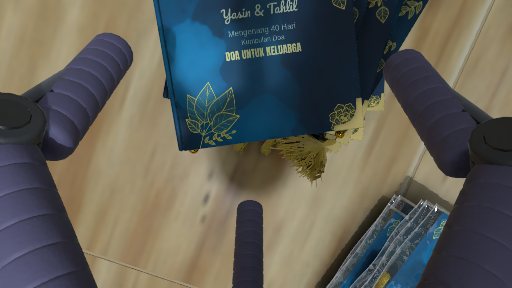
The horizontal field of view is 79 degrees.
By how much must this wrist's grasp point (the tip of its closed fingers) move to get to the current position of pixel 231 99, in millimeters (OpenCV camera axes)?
(-14, -16, 48)

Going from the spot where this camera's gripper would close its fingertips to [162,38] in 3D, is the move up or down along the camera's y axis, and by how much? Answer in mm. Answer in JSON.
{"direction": "up", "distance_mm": 48}

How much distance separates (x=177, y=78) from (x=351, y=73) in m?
0.098

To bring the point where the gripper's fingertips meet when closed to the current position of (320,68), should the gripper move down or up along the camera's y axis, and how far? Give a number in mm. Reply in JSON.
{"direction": "up", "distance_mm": 33}

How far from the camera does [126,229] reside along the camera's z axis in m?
0.361

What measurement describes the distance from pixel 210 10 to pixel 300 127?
0.267 ft

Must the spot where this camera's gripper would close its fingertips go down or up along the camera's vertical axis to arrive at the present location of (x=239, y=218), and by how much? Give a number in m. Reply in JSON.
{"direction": "down", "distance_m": 0.047}

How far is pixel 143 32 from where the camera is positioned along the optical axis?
0.331 m

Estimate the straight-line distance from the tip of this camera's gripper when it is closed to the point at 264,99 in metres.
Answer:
0.051

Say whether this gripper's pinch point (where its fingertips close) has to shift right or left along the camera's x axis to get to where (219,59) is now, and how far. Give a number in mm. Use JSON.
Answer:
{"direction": "left", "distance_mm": 20}

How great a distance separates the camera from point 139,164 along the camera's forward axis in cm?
35.1

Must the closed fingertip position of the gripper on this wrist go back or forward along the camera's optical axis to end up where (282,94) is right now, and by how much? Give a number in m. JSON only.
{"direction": "forward", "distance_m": 0.048}

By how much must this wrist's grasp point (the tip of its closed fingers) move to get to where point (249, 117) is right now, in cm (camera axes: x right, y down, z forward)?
(-0.4, -0.6, 5.0)

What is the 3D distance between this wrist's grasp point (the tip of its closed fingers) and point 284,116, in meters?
0.053

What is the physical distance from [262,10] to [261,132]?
0.219 ft

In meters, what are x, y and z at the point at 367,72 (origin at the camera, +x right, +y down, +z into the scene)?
(0.072, -0.046, 0.203)

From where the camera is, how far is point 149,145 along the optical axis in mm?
348

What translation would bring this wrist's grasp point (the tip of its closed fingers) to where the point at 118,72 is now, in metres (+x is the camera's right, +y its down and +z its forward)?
(-0.042, -0.013, -0.033)

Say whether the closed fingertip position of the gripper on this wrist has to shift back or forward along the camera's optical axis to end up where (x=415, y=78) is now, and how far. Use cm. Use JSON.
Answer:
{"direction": "back", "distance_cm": 3.5}

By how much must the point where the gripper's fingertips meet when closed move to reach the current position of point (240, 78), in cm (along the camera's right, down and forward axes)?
(-0.9, -2.7, 4.6)
